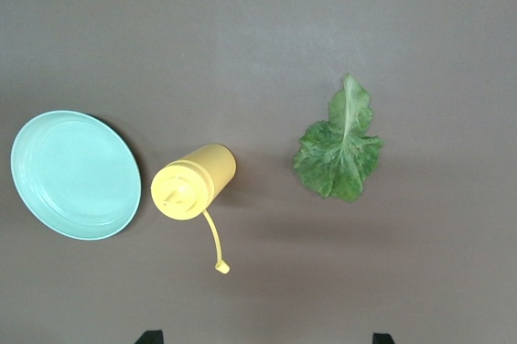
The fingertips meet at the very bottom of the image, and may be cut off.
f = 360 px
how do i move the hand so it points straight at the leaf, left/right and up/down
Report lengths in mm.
right by 73, up by 97
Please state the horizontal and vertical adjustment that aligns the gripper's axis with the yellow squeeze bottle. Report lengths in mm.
left by 100, up by 62
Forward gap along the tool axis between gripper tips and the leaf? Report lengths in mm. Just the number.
354
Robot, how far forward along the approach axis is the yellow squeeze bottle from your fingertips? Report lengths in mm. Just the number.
213
